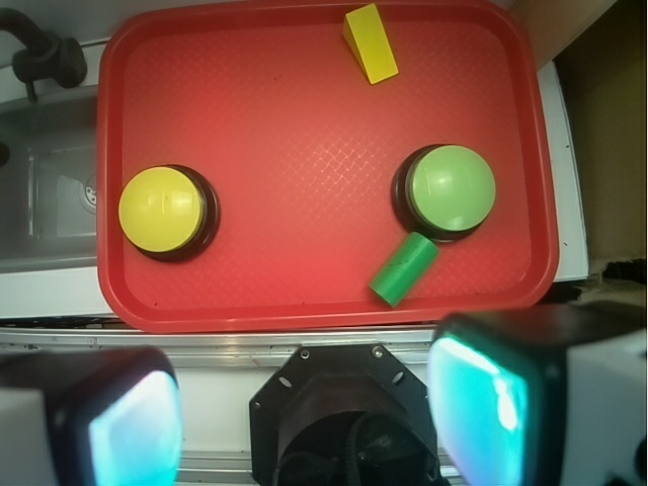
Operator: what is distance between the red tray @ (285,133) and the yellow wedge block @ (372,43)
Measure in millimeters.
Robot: about 117 millimeters
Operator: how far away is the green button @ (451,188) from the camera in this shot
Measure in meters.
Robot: about 0.27 meters
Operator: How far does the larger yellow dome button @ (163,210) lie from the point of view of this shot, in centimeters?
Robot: about 27 centimeters
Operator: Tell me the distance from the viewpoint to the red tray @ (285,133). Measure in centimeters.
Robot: about 31 centimeters
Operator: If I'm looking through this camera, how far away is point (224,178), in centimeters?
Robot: about 31 centimeters
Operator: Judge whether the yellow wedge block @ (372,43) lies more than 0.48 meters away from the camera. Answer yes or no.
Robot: no
